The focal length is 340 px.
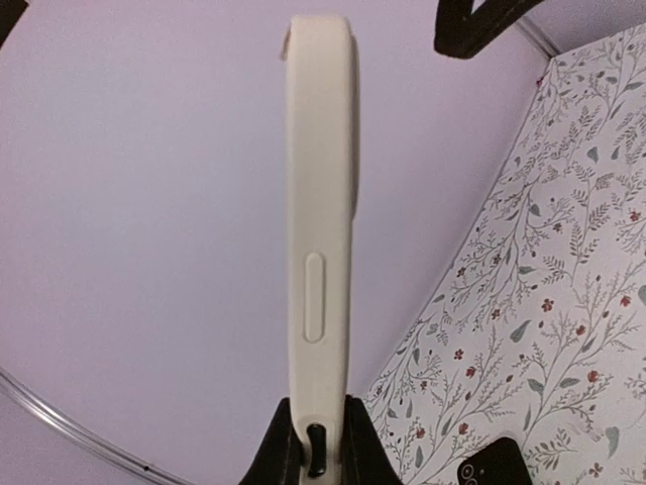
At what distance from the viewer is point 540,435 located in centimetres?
24.4

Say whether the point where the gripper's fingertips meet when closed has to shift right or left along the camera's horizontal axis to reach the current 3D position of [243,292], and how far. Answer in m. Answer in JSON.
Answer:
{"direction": "left", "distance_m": 0.122}

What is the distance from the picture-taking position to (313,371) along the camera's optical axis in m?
0.063

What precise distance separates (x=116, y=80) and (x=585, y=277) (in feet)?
2.331

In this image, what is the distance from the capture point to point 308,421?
65 mm

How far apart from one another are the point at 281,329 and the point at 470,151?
45.5cm

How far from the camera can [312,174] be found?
0.185 feet

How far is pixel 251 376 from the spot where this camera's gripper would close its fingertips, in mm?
514

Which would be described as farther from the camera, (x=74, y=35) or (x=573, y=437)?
(x=74, y=35)

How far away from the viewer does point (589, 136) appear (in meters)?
0.368

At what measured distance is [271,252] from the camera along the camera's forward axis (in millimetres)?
537

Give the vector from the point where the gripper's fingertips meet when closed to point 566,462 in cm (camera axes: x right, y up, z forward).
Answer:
(21.5, -14.4, 10.8)

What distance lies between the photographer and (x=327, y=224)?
5.8 centimetres

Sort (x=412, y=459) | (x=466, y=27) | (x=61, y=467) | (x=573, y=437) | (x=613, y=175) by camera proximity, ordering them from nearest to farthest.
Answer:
1. (x=466, y=27)
2. (x=573, y=437)
3. (x=613, y=175)
4. (x=412, y=459)
5. (x=61, y=467)

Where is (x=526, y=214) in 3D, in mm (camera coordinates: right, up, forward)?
(298, 33, 436)

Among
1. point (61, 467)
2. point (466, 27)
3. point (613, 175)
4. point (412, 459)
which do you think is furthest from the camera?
point (61, 467)

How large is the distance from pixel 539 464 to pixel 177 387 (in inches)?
21.96

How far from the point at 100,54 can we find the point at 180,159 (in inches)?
9.90

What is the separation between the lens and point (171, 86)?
18.85 inches

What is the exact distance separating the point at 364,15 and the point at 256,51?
0.199m

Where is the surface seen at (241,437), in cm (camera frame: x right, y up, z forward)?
(-14.8, -37.7, 56.8)

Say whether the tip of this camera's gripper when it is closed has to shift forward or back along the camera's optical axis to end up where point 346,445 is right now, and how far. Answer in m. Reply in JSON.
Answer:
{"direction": "back", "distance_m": 0.024}

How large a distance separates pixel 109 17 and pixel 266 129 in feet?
1.204

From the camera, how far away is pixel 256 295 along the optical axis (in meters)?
0.542

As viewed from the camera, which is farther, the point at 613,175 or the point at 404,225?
the point at 404,225

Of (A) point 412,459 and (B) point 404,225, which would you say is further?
(B) point 404,225

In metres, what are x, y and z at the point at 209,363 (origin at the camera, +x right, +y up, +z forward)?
(-0.189, -0.214, 0.543)
